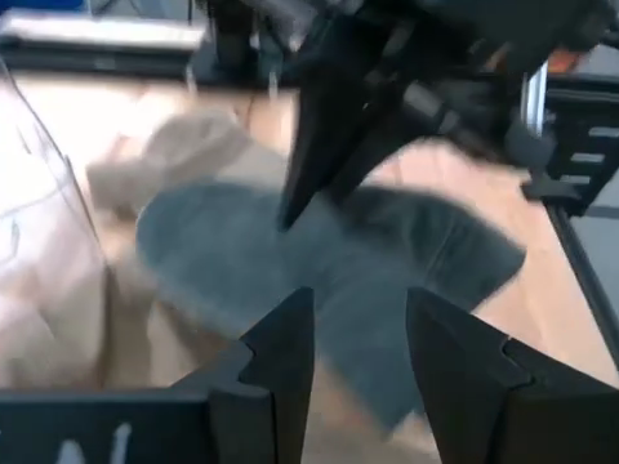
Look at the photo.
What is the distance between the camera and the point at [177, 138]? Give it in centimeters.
It's roughly 37.1cm from the lens.
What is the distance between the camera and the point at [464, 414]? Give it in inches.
It's roughly 2.8in from the lens.
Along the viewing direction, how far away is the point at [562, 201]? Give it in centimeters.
It's roughly 44.7cm from the lens.
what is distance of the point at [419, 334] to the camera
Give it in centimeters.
It's 9.1cm away.
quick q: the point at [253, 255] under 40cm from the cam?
Yes
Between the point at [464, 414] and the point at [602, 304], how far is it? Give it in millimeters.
It's about 373mm.
